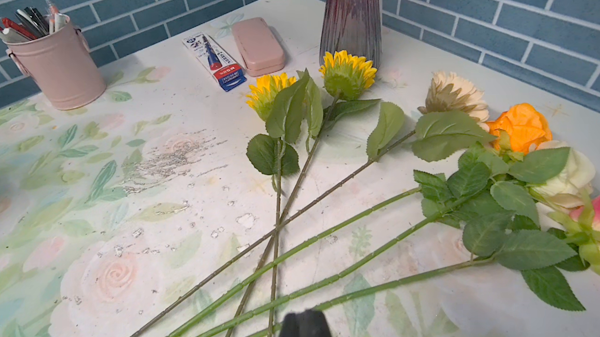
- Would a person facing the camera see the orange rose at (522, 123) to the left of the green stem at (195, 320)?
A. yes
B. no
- A. yes
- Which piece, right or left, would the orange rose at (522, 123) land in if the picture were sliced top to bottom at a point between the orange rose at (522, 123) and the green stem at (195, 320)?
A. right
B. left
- A. right
